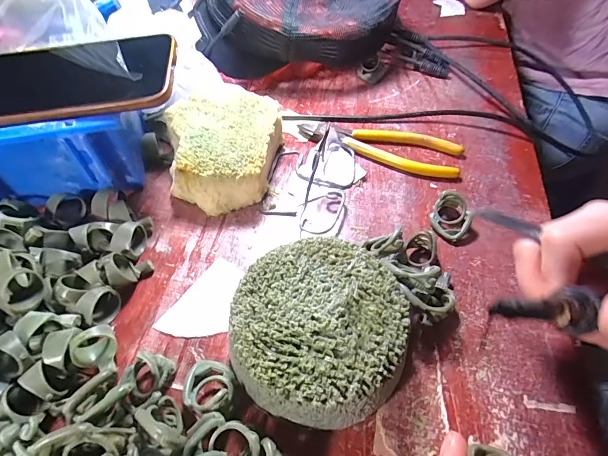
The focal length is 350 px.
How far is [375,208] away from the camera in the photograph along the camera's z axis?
11.79 inches

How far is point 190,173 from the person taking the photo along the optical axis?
27.7 centimetres

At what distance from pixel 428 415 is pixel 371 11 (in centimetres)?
36.0

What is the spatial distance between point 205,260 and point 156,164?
11.8 centimetres

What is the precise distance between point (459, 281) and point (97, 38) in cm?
34.7

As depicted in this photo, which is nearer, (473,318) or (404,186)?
(473,318)

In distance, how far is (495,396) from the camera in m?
0.21

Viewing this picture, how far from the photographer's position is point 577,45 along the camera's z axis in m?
0.50

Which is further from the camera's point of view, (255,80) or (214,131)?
(255,80)

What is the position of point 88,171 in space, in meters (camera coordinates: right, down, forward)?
(-0.167, -0.044, 0.274)

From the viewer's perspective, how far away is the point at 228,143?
0.29 m

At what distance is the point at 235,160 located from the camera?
0.28 m

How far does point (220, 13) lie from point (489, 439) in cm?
41.8

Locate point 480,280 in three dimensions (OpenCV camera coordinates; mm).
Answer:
(128, 39, 257)

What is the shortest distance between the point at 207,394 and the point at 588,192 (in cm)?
187.0

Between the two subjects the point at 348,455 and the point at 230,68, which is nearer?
the point at 348,455

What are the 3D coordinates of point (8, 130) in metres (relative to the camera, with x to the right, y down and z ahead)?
(-0.201, -0.067, 0.241)

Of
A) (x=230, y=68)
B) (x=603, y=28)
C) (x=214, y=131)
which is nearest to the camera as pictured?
(x=214, y=131)

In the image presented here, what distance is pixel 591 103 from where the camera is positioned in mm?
560

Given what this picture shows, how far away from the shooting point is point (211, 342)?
23.3cm

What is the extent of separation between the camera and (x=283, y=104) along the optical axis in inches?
15.37

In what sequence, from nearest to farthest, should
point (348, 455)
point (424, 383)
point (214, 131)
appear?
point (348, 455), point (424, 383), point (214, 131)

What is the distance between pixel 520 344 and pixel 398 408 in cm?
9.2
